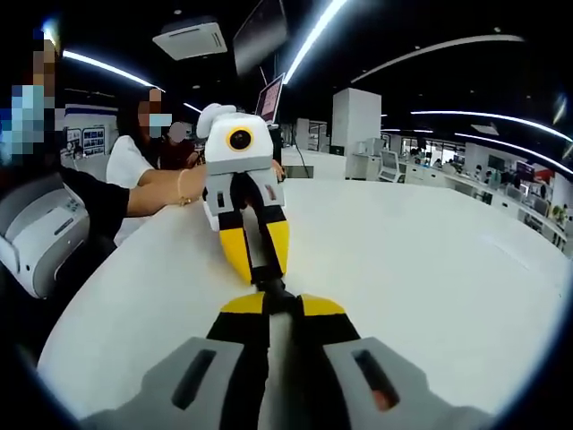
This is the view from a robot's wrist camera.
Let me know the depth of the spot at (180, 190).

31.4 cm.

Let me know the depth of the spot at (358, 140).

428.9 cm.

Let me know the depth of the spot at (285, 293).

12.7 cm.

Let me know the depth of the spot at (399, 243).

21.0 cm.

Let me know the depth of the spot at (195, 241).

20.8 cm.

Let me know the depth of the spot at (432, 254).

17.7 cm.

